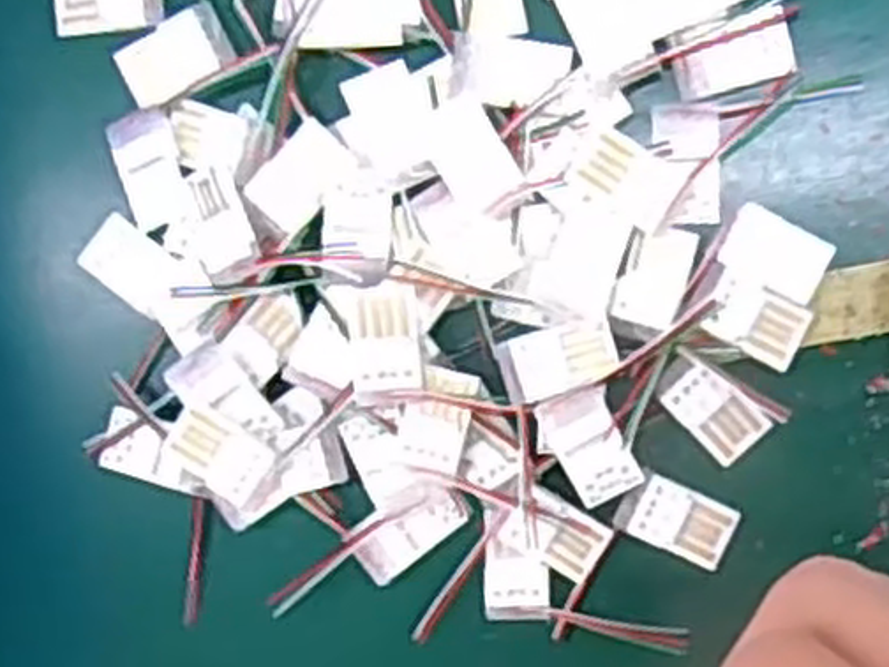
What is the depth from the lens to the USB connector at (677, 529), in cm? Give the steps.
Edges: (624, 500), (729, 548)
Actual size parallel to the image plane ≈ 2.0 cm
Size in the image = √((729 − 624)² + (548 − 500)²) = 115 px
Focal length ≈ 1270 px
Depth = focal length × actual size / size in the image = 1270 × 2.0 / 115 = 22.1 cm
